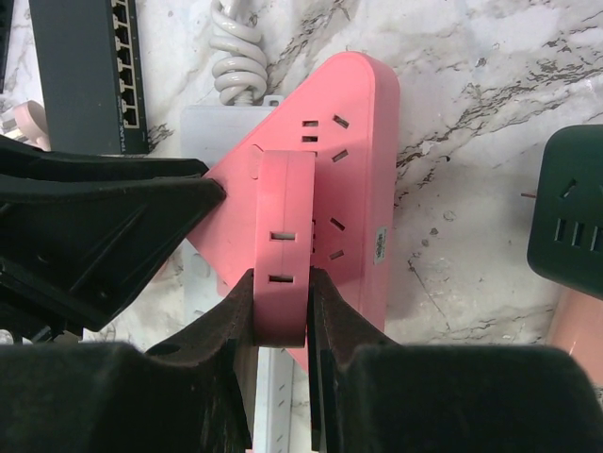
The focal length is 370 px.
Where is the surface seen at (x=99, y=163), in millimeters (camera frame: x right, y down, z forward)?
(-102, -33, 183)

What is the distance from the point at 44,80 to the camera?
0.307 metres

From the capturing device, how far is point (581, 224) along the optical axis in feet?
0.394

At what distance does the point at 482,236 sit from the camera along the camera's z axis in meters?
0.186

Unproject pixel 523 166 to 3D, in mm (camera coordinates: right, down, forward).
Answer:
(103, -29, 171)

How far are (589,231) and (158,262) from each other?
171mm

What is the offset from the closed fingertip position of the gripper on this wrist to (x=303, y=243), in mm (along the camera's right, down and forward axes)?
(6, -16, -42)

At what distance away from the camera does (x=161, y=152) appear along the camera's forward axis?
0.951 ft

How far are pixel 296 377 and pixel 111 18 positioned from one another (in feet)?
0.944

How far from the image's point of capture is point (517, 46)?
0.164 meters

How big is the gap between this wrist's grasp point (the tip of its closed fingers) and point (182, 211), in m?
0.064

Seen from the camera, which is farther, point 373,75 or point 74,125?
point 74,125

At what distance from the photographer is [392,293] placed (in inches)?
8.49

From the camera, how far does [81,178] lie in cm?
18.0

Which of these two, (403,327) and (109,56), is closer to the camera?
(403,327)

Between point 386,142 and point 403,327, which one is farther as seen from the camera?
point 403,327

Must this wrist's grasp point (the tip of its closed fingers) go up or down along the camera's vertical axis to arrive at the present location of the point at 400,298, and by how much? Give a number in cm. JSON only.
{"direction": "down", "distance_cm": 2.1}

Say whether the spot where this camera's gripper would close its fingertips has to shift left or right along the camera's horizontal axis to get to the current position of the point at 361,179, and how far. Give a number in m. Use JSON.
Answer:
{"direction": "right", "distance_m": 0.028}

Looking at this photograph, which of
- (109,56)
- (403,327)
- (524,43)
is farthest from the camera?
(109,56)

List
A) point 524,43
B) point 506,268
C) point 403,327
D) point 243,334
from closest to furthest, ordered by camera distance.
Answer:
point 243,334 < point 524,43 < point 506,268 < point 403,327

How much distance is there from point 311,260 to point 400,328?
3.51 inches

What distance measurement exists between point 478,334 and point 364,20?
17.8 centimetres

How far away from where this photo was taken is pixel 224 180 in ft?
0.602

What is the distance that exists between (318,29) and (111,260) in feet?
0.538

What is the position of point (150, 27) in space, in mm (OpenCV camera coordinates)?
(-115, -149, 271)

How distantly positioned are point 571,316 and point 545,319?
0.025m

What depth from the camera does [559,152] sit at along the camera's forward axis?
12.8 centimetres
